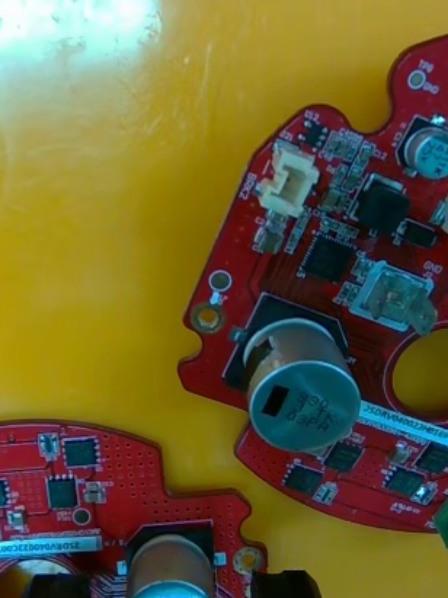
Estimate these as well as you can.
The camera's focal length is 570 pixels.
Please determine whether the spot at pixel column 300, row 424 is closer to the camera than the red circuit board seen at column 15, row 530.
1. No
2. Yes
2
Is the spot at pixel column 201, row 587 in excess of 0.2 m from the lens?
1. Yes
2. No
2
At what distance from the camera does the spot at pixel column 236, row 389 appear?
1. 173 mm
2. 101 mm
2
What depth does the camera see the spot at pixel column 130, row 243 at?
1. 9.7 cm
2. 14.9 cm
1
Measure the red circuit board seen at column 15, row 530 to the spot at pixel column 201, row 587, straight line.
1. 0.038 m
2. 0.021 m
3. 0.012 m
1
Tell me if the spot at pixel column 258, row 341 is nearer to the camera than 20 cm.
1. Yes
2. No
1
